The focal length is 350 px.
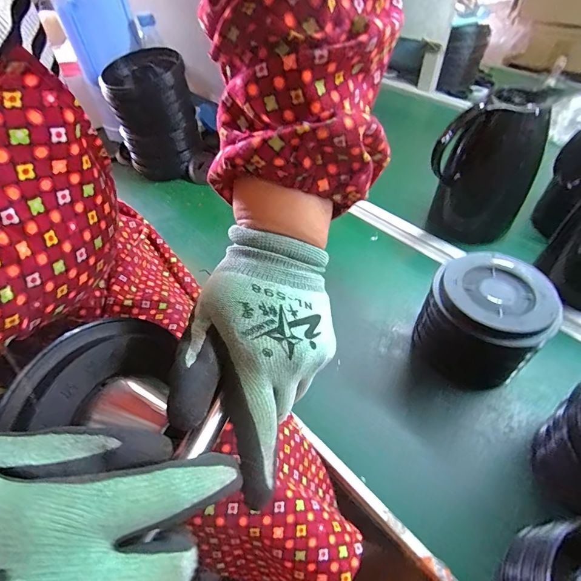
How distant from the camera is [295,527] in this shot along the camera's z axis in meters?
0.246

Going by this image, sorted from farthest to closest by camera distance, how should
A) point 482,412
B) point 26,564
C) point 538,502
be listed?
point 482,412 → point 538,502 → point 26,564

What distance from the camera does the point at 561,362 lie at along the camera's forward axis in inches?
16.75

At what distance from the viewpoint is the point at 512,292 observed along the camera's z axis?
367 mm

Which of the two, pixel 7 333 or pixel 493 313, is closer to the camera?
pixel 7 333

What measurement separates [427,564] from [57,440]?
0.314m

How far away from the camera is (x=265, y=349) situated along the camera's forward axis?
0.181 m

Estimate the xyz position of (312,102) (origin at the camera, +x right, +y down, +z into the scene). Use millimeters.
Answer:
(12, -101, 190)

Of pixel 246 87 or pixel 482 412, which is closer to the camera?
pixel 246 87

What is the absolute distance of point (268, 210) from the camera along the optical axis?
0.206 meters

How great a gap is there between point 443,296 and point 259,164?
25.9 cm

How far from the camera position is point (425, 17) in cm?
89.6

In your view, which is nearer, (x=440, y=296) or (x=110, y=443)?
(x=110, y=443)

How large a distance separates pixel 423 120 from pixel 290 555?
0.840 metres

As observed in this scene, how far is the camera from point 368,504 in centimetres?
33.2

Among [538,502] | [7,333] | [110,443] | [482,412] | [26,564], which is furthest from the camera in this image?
[482,412]

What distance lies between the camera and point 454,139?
46.3cm

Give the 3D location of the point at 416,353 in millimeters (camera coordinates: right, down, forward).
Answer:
(156, 78, 436)

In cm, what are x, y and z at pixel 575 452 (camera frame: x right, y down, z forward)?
(23.7, 13.5, 29.4)

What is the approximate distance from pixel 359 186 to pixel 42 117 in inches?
6.43

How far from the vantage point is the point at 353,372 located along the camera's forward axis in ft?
1.375

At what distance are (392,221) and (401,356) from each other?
263 millimetres

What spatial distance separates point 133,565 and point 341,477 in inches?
10.27
